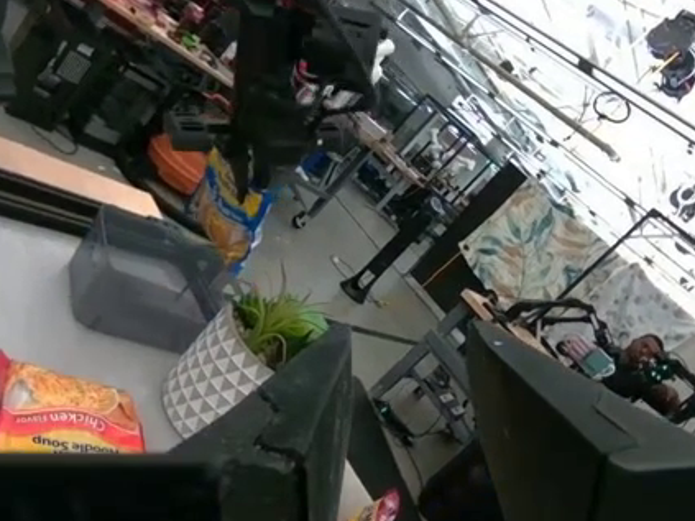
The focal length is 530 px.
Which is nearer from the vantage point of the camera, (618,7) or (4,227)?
(4,227)

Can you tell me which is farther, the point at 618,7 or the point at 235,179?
the point at 618,7

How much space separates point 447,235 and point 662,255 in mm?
1676

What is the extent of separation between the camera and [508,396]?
8.2cm

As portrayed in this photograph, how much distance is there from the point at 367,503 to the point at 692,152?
4700 millimetres

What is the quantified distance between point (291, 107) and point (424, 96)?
4996 millimetres

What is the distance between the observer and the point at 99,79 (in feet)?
9.024

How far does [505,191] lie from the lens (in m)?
4.550

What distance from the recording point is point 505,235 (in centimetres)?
446.8

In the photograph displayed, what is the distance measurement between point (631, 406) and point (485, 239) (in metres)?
4.633

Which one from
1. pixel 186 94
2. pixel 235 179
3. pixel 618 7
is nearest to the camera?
pixel 235 179

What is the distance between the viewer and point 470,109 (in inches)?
205.09

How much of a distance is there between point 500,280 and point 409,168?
4.378 ft

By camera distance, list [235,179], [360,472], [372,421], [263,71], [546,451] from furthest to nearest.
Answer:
1. [372,421]
2. [360,472]
3. [235,179]
4. [263,71]
5. [546,451]

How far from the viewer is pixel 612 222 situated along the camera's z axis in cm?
447.1

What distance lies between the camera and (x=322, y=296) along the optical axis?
360.4 cm

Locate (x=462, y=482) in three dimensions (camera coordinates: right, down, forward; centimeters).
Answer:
(51.6, 99.2, 238.0)

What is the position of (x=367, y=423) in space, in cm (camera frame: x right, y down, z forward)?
(10.1, 82.3, 270.6)

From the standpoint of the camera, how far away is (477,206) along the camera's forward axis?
4.601m

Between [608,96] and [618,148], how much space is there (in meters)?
0.489

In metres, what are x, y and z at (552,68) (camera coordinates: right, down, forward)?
(1.926, -1.802, 4.902)

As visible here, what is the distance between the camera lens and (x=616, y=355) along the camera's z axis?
270.8cm

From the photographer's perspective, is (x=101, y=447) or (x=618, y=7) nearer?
(x=101, y=447)
